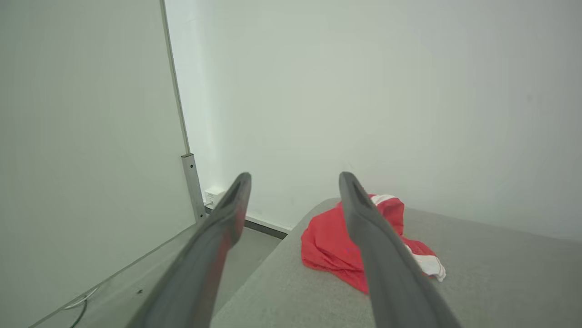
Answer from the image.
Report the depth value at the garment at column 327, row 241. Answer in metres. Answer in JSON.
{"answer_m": 0.348}
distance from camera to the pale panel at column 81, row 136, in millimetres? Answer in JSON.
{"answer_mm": 558}
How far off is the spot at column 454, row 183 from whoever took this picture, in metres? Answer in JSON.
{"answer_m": 0.562}
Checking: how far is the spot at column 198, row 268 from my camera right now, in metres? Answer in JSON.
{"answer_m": 0.062}
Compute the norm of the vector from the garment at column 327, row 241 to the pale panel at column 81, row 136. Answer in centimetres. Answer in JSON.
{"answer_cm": 67.9}
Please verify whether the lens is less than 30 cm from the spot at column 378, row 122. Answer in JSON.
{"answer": false}
